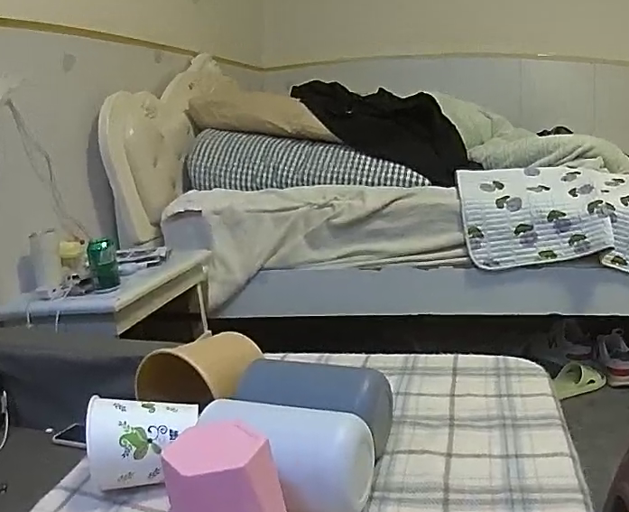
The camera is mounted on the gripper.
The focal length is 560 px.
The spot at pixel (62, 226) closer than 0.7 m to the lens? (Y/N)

N

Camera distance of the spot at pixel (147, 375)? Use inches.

17.1 in

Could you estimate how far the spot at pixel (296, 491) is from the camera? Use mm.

303 mm

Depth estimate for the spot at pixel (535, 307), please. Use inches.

55.4 in

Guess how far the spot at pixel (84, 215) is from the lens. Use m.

1.563 m

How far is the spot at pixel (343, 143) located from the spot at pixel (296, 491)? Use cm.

150.2 cm

